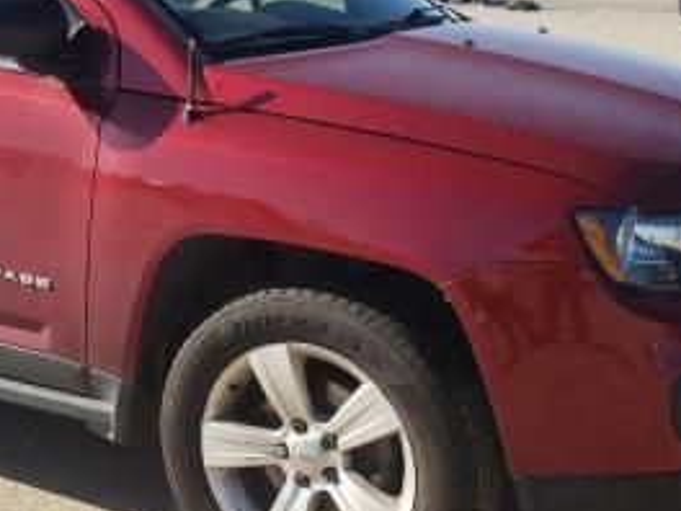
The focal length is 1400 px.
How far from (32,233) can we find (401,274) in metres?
0.96

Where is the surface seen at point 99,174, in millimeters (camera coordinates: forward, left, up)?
(3391, 591, 200)

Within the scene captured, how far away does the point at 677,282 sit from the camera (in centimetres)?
303

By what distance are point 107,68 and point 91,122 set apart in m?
0.14

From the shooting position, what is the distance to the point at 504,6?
98.3 feet

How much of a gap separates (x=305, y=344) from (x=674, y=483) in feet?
2.79

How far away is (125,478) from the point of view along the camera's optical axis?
13.7ft

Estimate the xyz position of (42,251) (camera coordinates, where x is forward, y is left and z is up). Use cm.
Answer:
(351, 76, 1)

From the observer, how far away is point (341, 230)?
3.12 meters

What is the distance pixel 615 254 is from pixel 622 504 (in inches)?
21.3

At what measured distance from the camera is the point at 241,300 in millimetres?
3326

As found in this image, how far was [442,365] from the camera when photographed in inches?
124

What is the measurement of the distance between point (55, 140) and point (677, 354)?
5.11ft

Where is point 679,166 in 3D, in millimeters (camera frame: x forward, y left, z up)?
(3068, -715, 190)

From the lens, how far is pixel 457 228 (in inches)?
119

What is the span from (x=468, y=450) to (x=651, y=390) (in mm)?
421

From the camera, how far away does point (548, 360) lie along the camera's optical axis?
9.88ft

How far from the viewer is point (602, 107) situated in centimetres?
332
